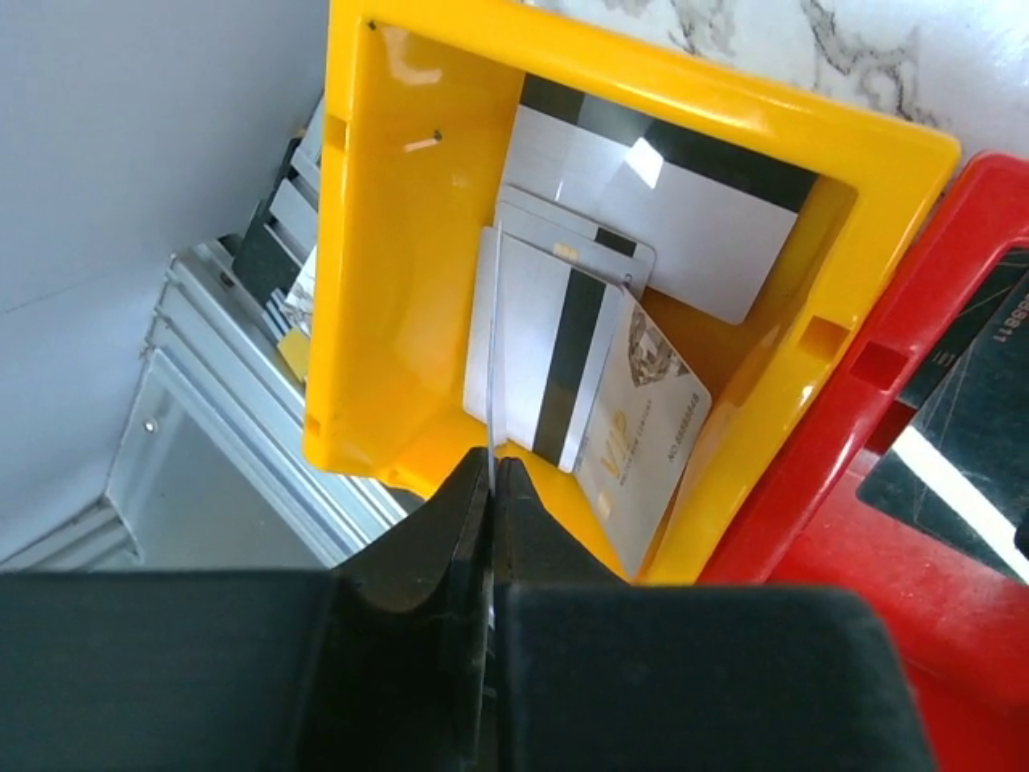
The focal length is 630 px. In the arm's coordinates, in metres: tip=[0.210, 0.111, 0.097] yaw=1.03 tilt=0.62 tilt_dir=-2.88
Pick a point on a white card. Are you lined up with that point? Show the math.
White card: at (531, 217)
Spot straight below the gripper: (602, 363)
Offset right in the picture ≈ -0.027 m
Offset up in the picture ≈ 0.045 m
Picture right, in the arm's axes = (cos(yaw), sin(yaw)) = (cos(1.03), sin(1.03)) = (0.515, 0.857)
Picture up, in the arm's axes = (-sin(yaw), cos(yaw)) = (-0.857, 0.515)
Move = offset right · picture right + offset up · picture up = -0.027 · (0.515, 0.857) + 0.045 · (-0.857, 0.515) = (-0.052, 0.000) m
New position = tip + move = (0.210, 0.111) + (-0.052, 0.000) = (0.158, 0.111) m
Distance to move = √((-0.052)² + 0.000²) = 0.052 m
Lined up (within 0.02 m)? 0.052 ≥ 0.02, so no
